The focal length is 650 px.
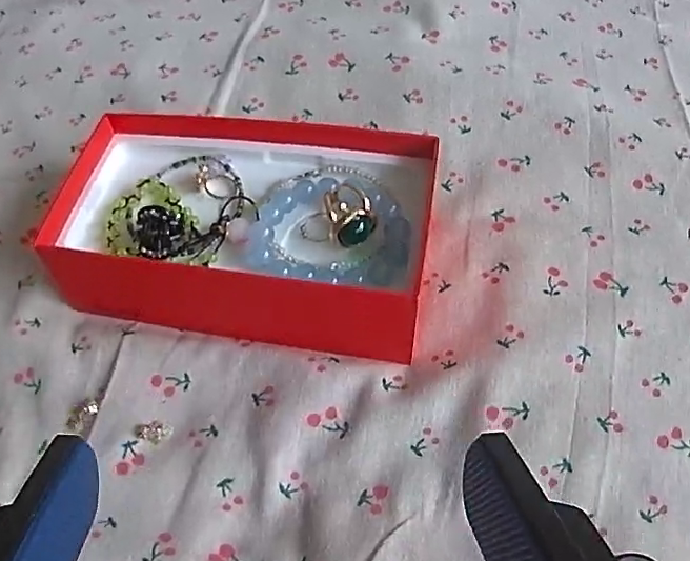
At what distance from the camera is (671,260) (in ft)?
1.01

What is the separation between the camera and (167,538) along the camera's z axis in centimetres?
25.4

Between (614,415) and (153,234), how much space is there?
226 mm

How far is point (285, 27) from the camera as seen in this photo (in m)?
0.44

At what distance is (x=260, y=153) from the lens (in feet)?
1.07

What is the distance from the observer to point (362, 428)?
0.917 feet

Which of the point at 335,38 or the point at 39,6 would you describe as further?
the point at 39,6

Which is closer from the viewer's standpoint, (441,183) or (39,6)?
(441,183)

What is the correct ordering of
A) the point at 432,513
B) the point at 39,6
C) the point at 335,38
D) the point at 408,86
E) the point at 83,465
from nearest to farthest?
the point at 83,465, the point at 432,513, the point at 408,86, the point at 335,38, the point at 39,6

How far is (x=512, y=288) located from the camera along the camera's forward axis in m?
0.31

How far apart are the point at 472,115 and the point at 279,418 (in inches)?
8.34

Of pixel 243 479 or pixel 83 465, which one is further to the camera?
pixel 243 479

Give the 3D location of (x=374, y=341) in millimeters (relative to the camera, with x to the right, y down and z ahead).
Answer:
(13, 27, 288)

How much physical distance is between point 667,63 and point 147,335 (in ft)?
1.25

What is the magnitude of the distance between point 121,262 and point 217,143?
0.09 metres

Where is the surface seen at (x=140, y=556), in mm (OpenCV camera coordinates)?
(-84, 117, 246)

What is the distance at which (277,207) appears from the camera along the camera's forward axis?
30.2cm

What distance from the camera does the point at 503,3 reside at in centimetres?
43.3

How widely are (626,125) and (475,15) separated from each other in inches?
5.50

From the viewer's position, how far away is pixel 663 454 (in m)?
0.25

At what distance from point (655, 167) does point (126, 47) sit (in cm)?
37.2

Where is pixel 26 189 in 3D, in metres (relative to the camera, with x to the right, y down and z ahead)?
(-0.199, -0.057, 0.370)

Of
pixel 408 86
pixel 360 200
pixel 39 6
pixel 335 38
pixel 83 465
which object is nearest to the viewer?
pixel 83 465
